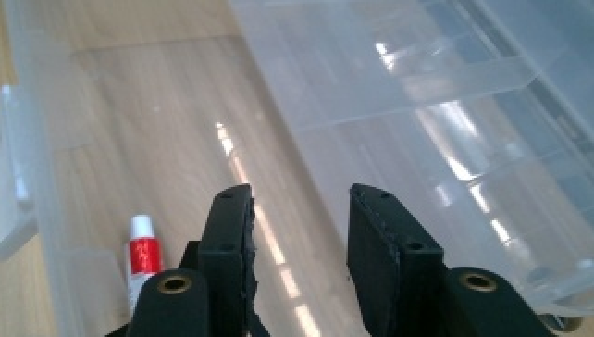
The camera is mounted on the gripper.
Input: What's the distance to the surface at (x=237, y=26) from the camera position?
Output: The z-distance from the camera to the surface at (x=237, y=26) is 37.8 cm.
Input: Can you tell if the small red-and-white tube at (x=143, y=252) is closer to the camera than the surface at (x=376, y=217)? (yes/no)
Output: no
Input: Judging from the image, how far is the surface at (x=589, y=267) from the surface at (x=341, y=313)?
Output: The distance from the surface at (x=589, y=267) to the surface at (x=341, y=313) is 22.0 cm.
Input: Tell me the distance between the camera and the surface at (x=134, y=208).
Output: The depth of the surface at (x=134, y=208) is 26.2 cm.
